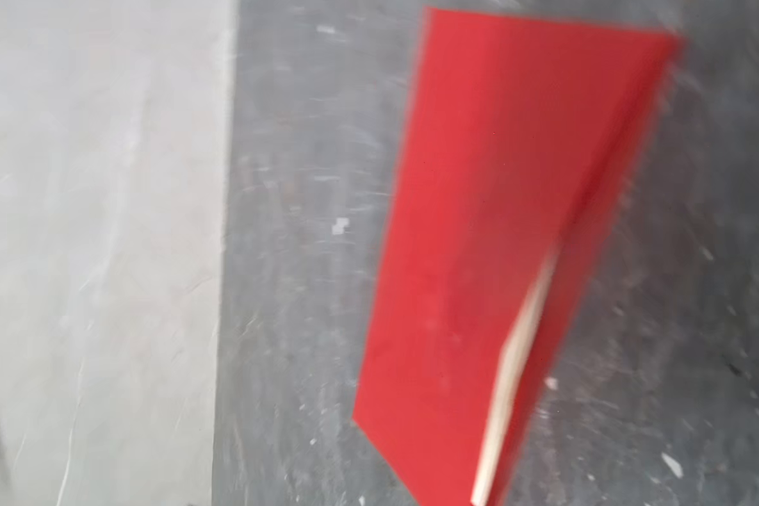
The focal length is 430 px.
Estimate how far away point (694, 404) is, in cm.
12.8
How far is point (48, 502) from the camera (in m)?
0.519
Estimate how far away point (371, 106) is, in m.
0.234
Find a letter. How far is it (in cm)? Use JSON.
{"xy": [514, 372], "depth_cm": 17.6}
